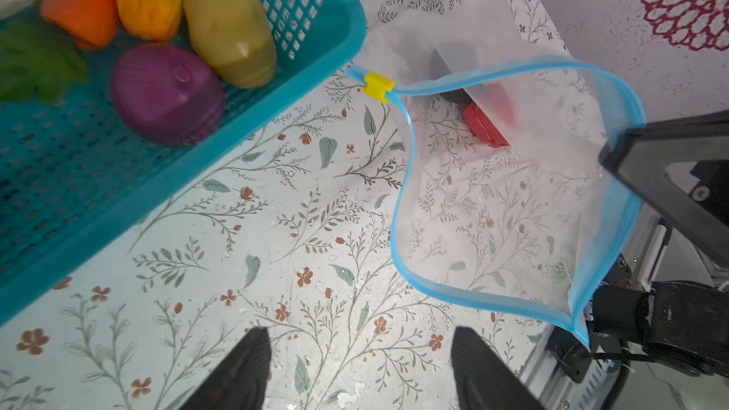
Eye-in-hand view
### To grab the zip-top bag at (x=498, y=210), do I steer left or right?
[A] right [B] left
[A] right

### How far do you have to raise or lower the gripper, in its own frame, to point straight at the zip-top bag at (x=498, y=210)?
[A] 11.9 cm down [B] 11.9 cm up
[A] 11.9 cm down

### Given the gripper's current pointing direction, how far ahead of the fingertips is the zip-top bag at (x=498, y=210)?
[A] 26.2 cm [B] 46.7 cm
[A] 26.2 cm

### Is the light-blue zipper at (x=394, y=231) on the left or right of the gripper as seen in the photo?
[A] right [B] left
[A] right

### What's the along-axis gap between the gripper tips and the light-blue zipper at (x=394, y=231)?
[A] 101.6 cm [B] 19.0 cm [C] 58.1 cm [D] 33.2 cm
[B] 19.0 cm

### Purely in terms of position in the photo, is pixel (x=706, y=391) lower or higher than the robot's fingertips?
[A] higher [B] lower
[B] lower

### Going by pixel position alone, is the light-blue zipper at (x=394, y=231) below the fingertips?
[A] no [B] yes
[A] no

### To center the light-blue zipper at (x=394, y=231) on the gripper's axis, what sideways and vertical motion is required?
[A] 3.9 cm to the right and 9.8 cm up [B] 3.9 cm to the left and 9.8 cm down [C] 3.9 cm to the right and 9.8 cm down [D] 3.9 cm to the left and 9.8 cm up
[C] 3.9 cm to the right and 9.8 cm down

